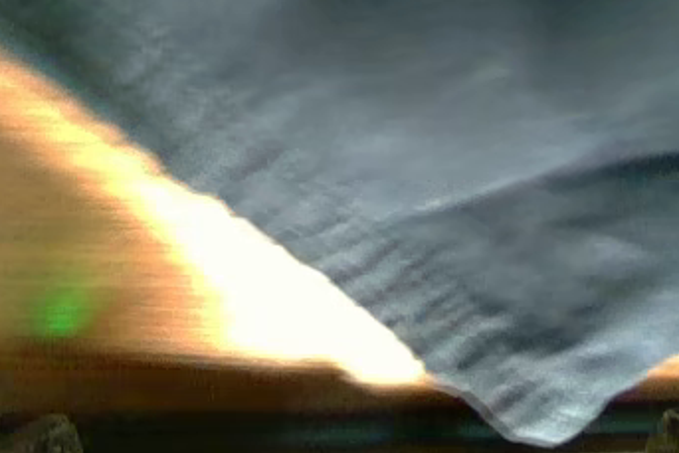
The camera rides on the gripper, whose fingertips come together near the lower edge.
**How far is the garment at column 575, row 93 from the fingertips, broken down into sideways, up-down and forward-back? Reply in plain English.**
The garment at column 575, row 93 is 0.045 metres to the right, 0.036 metres up and 0.064 metres forward.

